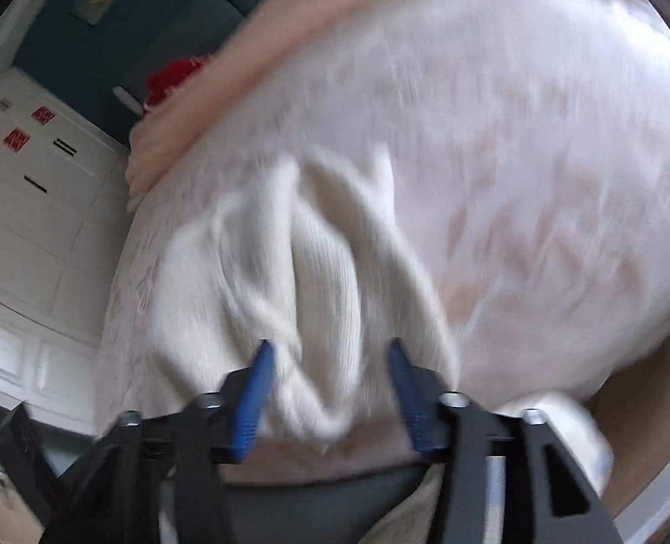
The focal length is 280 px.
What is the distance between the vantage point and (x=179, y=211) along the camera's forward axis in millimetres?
635

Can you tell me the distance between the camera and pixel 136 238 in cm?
83.1

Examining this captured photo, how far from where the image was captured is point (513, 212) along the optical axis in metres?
0.191

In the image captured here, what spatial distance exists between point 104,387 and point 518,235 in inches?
34.45

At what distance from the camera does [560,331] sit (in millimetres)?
145

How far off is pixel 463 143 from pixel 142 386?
591mm

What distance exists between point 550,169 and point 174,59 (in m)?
1.982

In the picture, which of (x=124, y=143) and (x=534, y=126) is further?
(x=124, y=143)

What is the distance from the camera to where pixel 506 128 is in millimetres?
223

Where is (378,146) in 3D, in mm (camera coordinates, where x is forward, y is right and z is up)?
(311, 53, 149)

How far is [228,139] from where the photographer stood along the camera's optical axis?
2.233ft

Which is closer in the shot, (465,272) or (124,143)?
(465,272)

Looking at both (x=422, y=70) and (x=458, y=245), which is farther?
(x=422, y=70)

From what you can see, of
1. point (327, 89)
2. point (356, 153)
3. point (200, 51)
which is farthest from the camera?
point (200, 51)

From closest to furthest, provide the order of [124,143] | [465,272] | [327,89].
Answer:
[465,272] → [327,89] → [124,143]

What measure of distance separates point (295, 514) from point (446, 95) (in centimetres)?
49.3

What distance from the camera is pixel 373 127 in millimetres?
335

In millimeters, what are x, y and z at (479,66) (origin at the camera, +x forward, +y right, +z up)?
(285, 209, 295)

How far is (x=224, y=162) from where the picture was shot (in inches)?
23.27

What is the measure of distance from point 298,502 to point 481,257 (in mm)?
264

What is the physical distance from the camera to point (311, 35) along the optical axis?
785 millimetres

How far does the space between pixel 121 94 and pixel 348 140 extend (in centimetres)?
202.1

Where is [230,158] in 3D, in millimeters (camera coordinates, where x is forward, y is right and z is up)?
(584, -238, 262)
